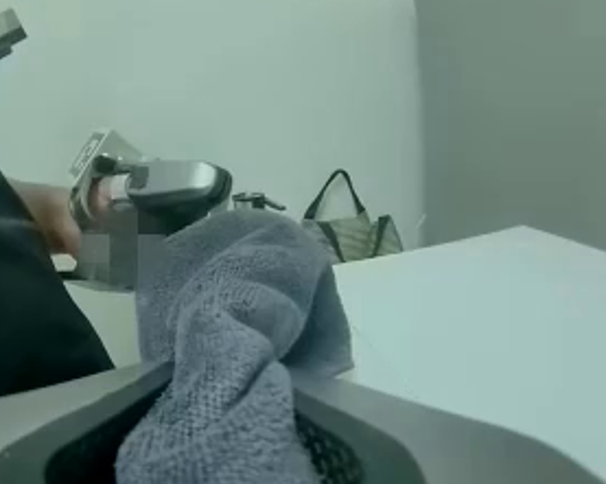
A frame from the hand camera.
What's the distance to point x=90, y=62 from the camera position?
56.0 centimetres

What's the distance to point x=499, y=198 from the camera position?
62.0 centimetres

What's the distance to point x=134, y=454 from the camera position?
6.9 centimetres

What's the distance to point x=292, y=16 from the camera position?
66.4 centimetres

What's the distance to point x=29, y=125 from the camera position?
55.4 centimetres

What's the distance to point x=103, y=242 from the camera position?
25.2 centimetres

